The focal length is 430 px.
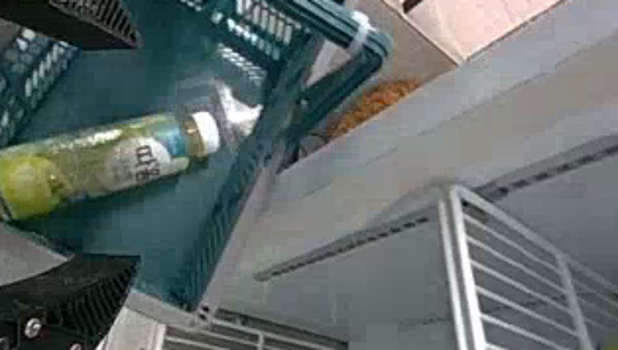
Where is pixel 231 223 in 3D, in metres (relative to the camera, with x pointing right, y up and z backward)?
(-0.046, -0.028, -0.248)

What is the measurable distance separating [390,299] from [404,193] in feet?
0.888

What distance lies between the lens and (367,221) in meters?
0.380

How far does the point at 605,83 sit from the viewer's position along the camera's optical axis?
0.234 metres

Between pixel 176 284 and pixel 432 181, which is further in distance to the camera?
pixel 432 181

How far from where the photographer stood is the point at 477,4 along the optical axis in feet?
3.883

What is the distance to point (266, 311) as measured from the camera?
0.652 metres

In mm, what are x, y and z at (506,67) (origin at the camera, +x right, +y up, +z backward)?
(113, 62, -247)

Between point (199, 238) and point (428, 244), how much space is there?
229mm

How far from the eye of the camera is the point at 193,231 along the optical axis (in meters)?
0.278

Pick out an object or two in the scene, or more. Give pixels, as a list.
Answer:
- basket (187, 307)

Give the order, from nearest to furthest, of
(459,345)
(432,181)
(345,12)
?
(345,12), (459,345), (432,181)

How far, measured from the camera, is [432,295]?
0.542 m

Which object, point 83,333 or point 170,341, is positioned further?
point 170,341

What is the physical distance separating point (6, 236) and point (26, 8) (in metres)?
0.118

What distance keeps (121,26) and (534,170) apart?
0.274 m

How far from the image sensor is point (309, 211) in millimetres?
374

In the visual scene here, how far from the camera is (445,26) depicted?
1.004 m
